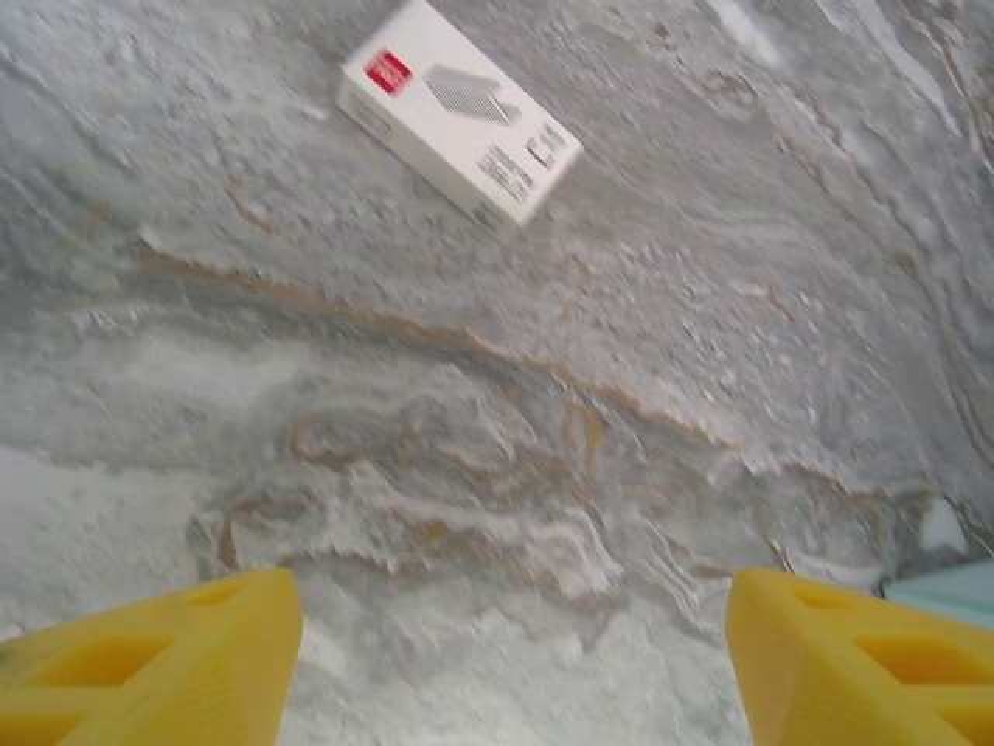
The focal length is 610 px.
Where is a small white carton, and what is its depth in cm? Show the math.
Position in the image: (420, 86)
Edges: (367, 40), (543, 197)
Size in pixels = sqrt((543 - 367)**2 + (197 - 40)**2) = 236 px
Physical size ~ 5.5 cm
Depth = focal length * physical size / size in pixels = 610 * 5.5 / 236 = 14.2 cm
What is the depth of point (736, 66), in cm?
19.9
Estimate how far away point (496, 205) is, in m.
0.148
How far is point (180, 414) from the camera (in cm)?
13.3
